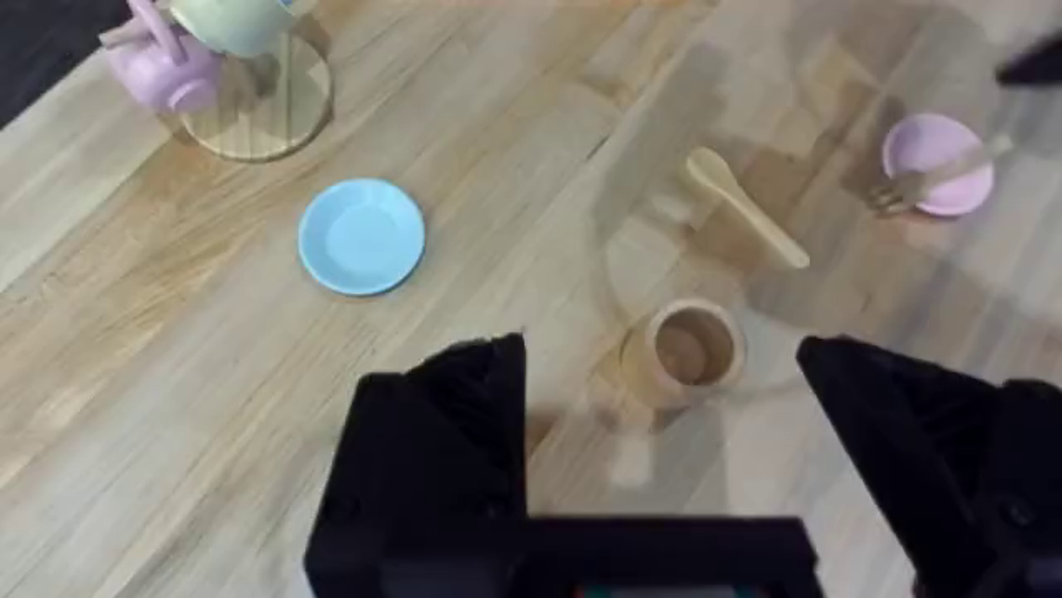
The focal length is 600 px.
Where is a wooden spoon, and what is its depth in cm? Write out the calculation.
Position in the image: (709, 175)
Edges: (690, 156), (809, 255)
Size in the image = √((809 − 690)² + (255 − 156)²) = 155 px
Real size ≈ 10.5 cm
Depth = focal length × real size ÷ size in the image = 600 × 10.5 ÷ 155 = 40.6 cm
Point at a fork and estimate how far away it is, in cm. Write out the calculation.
Position in the image: (901, 193)
Edges: (873, 209), (1001, 136)
Size in the image = √((1001 − 873)² + (209 − 136)²) = 147 px
Real size ≈ 10.5 cm
Depth = focal length × real size ÷ size in the image = 600 × 10.5 ÷ 147 = 42.9 cm
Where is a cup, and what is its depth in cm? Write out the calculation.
Position in the image: (684, 346)
Edges: (625, 382), (738, 326)
Size in the image = √((738 − 625)² + (382 − 326)²) = 126 px
Real size ≈ 7.5 cm
Depth = focal length × real size ÷ size in the image = 600 × 7.5 ÷ 126 = 35.7 cm
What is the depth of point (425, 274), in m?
0.392
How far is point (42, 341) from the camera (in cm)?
36.5
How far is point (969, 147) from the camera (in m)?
0.431
